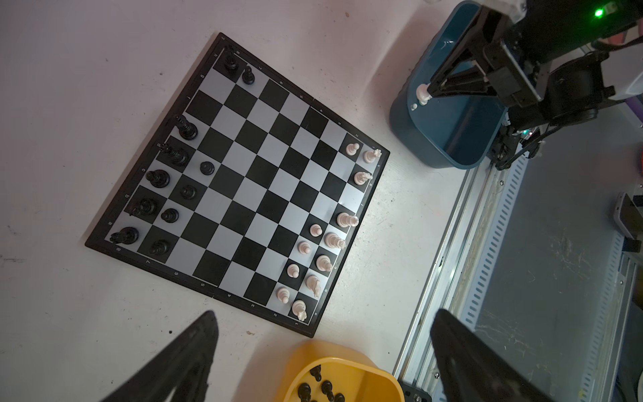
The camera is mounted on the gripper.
Prompt: Judging by the camera image, is 'the gripper is not to the left of the white pawn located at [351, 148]' false or true?
Response: false

Prompt: If you convert top-origin pixel y to y-up coordinates using y' = height - y, which has the larger y', the white pawn or the white chessmen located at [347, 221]?
Response: the white pawn

Prompt: To approach the white pawn from its side facing toward the gripper, should you come in from the right or left, in the camera's view?
Response: left

